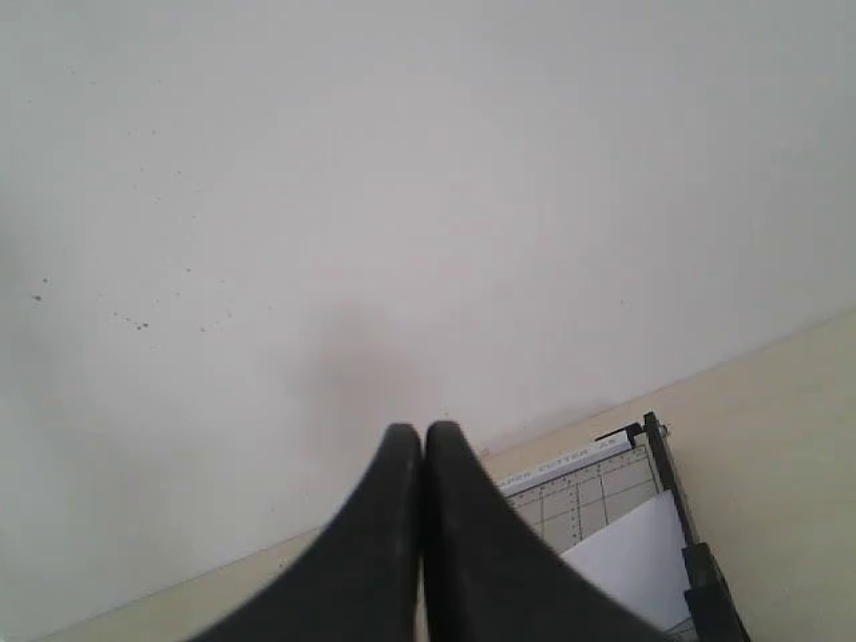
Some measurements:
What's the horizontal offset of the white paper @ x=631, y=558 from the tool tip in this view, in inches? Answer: Measured left/right from the fingertips, the white paper @ x=631, y=558 sits 5.3 inches right.
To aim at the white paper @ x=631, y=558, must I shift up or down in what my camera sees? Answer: In the camera picture, the jaws need to travel toward the white paper @ x=631, y=558 by going down.
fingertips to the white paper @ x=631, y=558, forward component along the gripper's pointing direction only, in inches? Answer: The white paper @ x=631, y=558 lies ahead of the gripper tips, along the gripper axis, by 9.3 inches.
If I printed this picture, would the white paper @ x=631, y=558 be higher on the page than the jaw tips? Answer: No.
